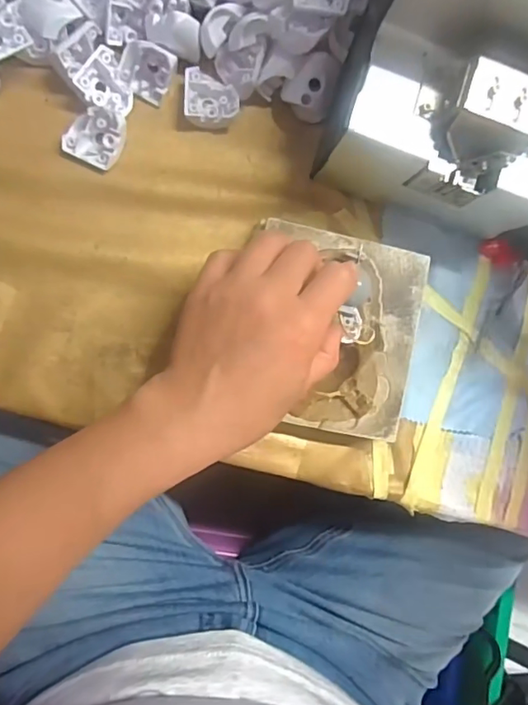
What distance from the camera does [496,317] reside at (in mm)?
354

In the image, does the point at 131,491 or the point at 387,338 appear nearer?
the point at 131,491

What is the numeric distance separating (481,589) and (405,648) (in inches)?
2.96

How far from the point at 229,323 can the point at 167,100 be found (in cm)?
17.3

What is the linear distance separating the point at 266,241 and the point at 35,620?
32.2 cm

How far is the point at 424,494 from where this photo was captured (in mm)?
343

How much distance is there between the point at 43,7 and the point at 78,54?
29mm

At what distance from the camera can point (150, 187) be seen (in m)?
0.320

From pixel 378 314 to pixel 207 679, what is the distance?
0.800 feet

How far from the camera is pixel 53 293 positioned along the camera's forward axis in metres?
0.312

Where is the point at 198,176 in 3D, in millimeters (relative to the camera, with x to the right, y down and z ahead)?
(-40, -108, 326)

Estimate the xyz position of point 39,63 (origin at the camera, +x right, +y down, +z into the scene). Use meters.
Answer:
(-0.133, -0.170, 0.313)

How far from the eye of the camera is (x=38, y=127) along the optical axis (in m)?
0.317

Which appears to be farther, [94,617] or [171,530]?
[171,530]

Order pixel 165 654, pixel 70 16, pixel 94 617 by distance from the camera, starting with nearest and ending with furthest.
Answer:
pixel 70 16 → pixel 165 654 → pixel 94 617

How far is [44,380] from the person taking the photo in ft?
1.023

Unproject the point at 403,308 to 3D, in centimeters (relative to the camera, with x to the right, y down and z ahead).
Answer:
(8.4, -2.7, 31.9)

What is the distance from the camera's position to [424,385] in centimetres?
34.6

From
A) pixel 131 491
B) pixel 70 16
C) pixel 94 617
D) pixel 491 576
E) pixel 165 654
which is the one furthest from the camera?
pixel 491 576

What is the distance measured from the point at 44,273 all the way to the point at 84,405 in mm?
81

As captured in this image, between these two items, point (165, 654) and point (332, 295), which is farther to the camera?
point (165, 654)

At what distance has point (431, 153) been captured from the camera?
269mm

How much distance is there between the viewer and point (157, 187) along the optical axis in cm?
32.1
